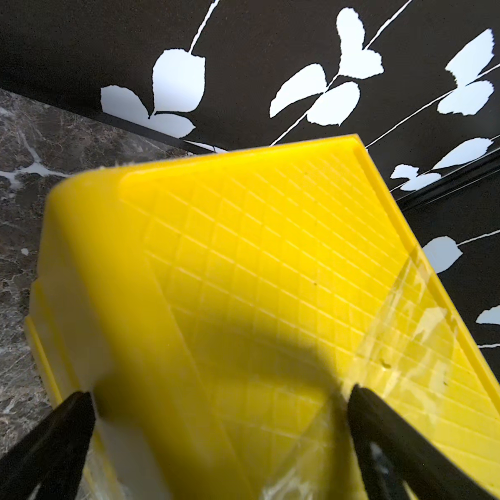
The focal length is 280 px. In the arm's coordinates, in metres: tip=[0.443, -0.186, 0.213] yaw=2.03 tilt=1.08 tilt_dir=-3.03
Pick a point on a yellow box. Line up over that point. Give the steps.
Yellow box: pixel (235, 287)
Going straight down, the gripper lands at: (216, 401)
Offset right in the picture ≈ -0.006 m (as if seen from straight overhead; perspective puts the point's pixel right of the landing spot)
Offset up in the picture ≈ 0.030 m
Picture right, in the arm's axes = (cos(yaw), sin(yaw)) = (cos(2.03), sin(2.03)) = (-0.443, 0.896)
Picture up, in the arm's axes = (-sin(yaw), cos(yaw)) = (-0.896, -0.443)
Move = offset right * picture right + offset up * picture up = -0.006 * (-0.443, 0.896) + 0.030 * (-0.896, -0.443) = (-0.024, -0.019) m
Target = tip + move = (0.443, -0.186) + (-0.024, -0.019) = (0.419, -0.205) m
Length of the move = sqrt((-0.024)^2 + (-0.019)^2) = 0.031 m
Already lined up (within 0.02 m)? 0.031 >= 0.02, so no
